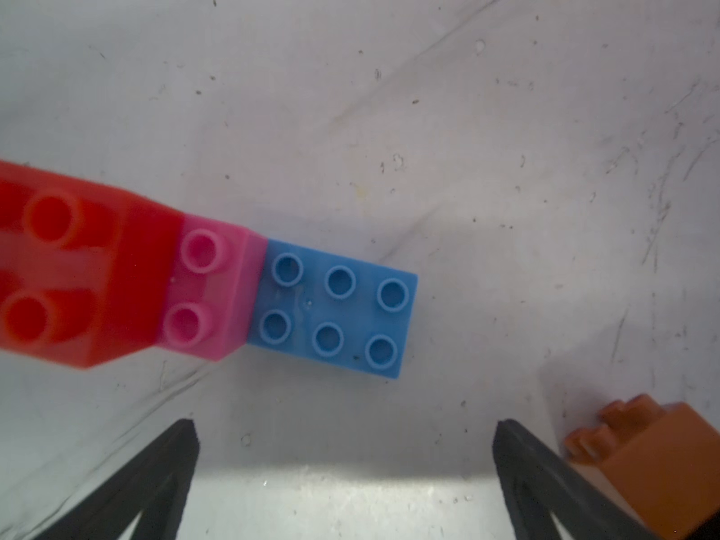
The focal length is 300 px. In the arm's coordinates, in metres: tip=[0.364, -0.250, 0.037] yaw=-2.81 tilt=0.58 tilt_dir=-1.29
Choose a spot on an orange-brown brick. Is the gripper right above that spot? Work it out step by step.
Orange-brown brick: pixel (676, 469)
Going straight down, the gripper lands at: (348, 418)
Error right in the picture: about 0.087 m
Error up in the picture: about -0.002 m
Picture right, in the arm's axes = (cos(yaw), sin(yaw)) = (cos(-2.81), sin(-2.81)) = (-0.946, -0.326)
Picture up, in the arm's axes = (-sin(yaw), cos(yaw)) = (0.326, -0.946)
Move = error right * picture right + error up * picture up = 0.087 * (-0.946, -0.326) + (-0.002) * (0.326, -0.946) = (-0.083, -0.026) m
New position = tip + move = (0.364, -0.250) + (-0.083, -0.026) = (0.281, -0.276) m
Length of the move = sqrt((-0.083)^2 + (-0.026)^2) = 0.087 m
Lined up (within 0.02 m)? 0.087 >= 0.02, so no
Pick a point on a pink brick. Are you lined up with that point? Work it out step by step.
Pink brick: pixel (217, 268)
Going straight down, the gripper lands at: (348, 418)
Error right in the picture: about -0.031 m
Error up in the picture: about 0.047 m
Picture right, in the arm's axes = (cos(yaw), sin(yaw)) = (cos(-2.81), sin(-2.81)) = (-0.946, -0.326)
Picture up, in the arm's axes = (-sin(yaw), cos(yaw)) = (0.326, -0.946)
Move = error right * picture right + error up * picture up = -0.031 * (-0.946, -0.326) + 0.047 * (0.326, -0.946) = (0.045, -0.034) m
New position = tip + move = (0.364, -0.250) + (0.045, -0.034) = (0.409, -0.284) m
Length of the move = sqrt(0.045^2 + (-0.034)^2) = 0.056 m
Lined up (within 0.02 m)? 0.056 >= 0.02, so no
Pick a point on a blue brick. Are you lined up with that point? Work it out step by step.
Blue brick: pixel (309, 308)
Going straight down, the gripper lands at: (348, 418)
Error right in the picture: about -0.012 m
Error up in the picture: about 0.038 m
Picture right, in the arm's axes = (cos(yaw), sin(yaw)) = (cos(-2.81), sin(-2.81)) = (-0.946, -0.326)
Picture up, in the arm's axes = (-sin(yaw), cos(yaw)) = (0.326, -0.946)
Move = error right * picture right + error up * picture up = -0.012 * (-0.946, -0.326) + 0.038 * (0.326, -0.946) = (0.024, -0.032) m
New position = tip + move = (0.364, -0.250) + (0.024, -0.032) = (0.388, -0.282) m
Length of the move = sqrt(0.024^2 + (-0.032)^2) = 0.040 m
Lined up (within 0.02 m)? 0.040 >= 0.02, so no
